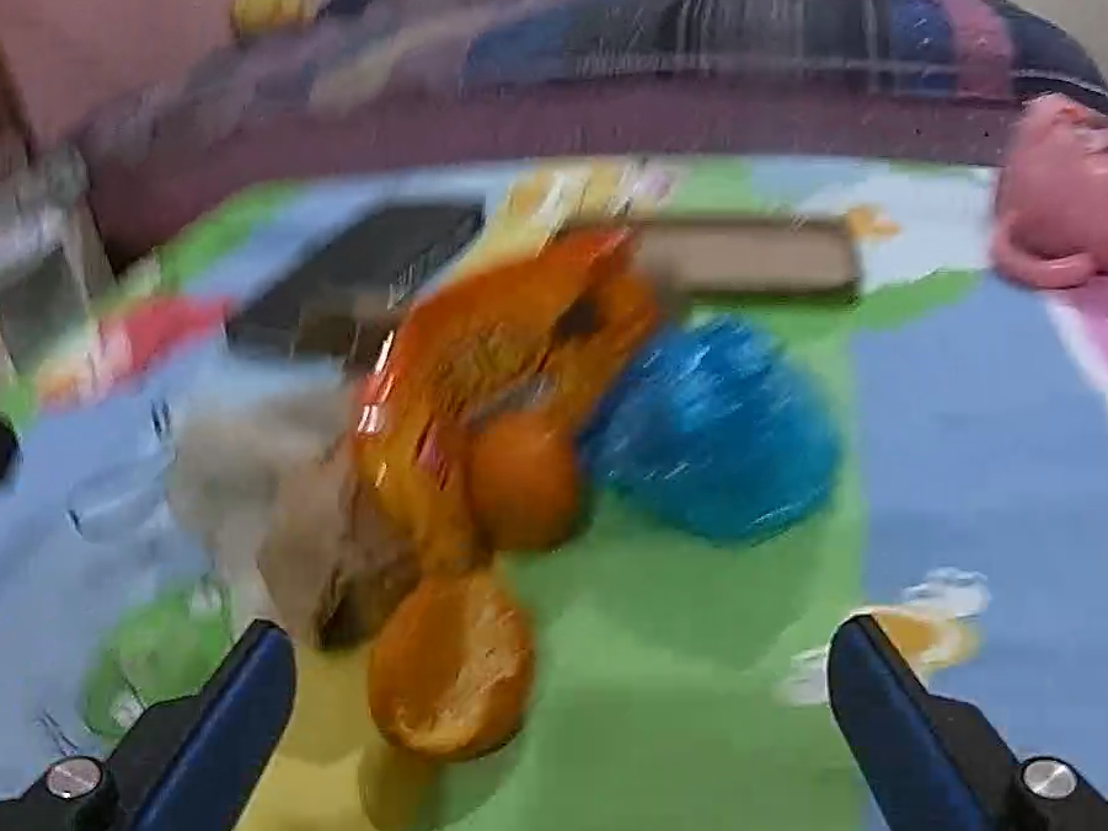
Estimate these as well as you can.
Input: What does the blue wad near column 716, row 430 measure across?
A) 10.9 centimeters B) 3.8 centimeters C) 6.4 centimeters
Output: C
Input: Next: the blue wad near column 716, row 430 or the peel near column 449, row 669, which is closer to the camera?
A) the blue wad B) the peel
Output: B
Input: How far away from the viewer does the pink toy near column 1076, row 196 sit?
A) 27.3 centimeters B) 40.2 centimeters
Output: A
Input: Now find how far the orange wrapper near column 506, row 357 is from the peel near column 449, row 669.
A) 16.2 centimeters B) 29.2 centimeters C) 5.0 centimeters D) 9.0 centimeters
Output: D
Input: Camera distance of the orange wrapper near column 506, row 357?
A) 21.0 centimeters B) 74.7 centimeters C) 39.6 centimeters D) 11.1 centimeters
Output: A
